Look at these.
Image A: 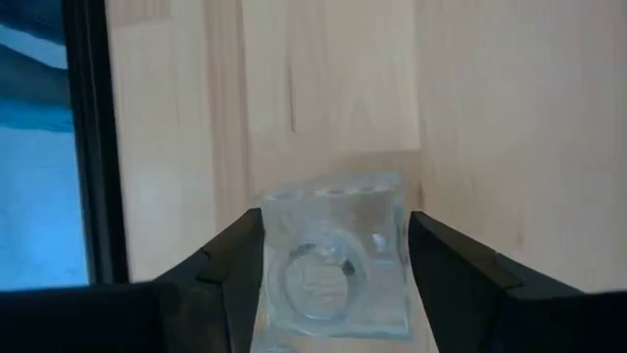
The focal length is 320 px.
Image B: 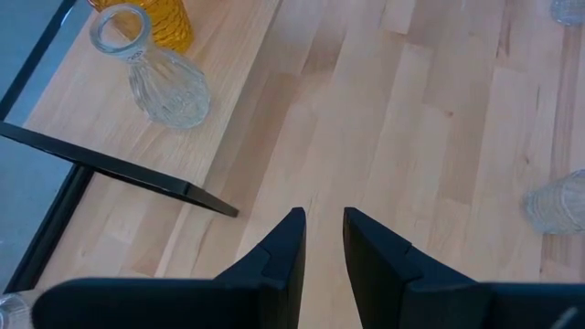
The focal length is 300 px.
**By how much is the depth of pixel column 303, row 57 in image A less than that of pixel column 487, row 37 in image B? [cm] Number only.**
29.7

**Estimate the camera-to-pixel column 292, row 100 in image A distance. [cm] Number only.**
17.4

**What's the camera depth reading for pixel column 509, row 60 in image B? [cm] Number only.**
45.5

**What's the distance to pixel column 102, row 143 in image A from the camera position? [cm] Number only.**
20.3

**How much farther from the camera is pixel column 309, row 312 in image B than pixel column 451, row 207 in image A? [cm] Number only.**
21.1

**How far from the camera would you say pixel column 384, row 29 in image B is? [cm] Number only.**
47.8

